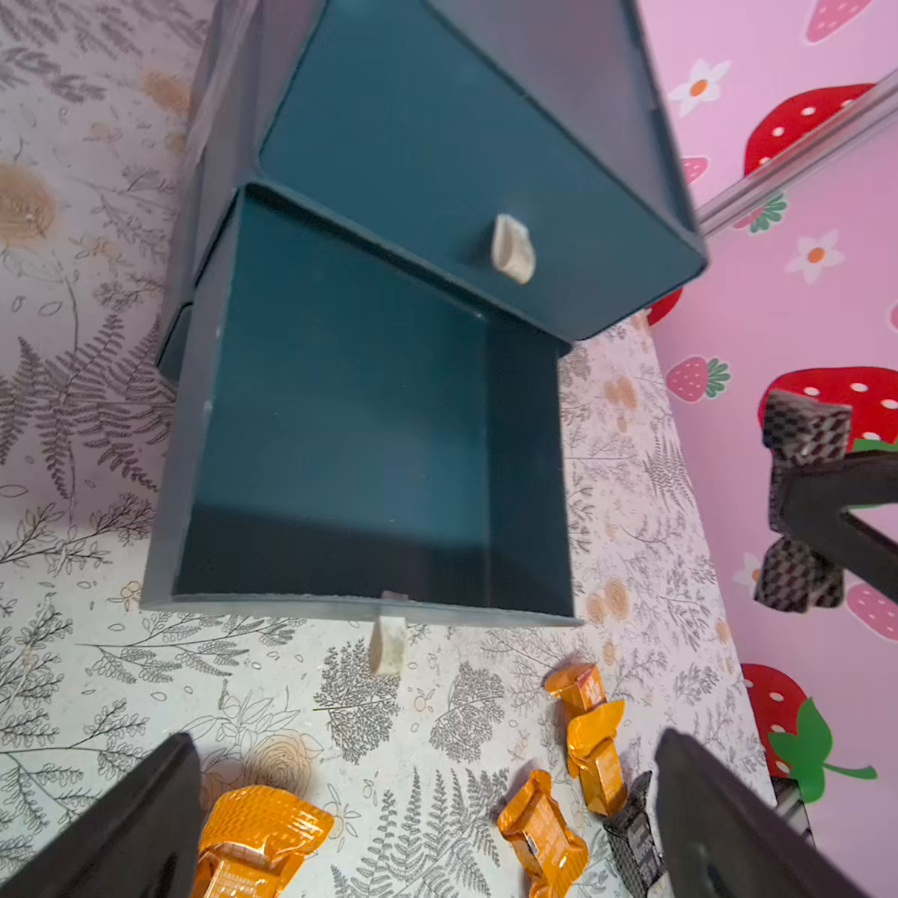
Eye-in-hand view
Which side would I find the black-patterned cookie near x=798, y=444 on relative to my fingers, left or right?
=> right
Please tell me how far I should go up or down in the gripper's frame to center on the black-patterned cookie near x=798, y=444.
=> 23 mm up
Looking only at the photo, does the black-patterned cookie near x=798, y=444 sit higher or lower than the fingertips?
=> higher
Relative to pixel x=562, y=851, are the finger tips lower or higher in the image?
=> higher
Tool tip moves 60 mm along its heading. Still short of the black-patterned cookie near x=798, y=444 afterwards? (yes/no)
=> yes
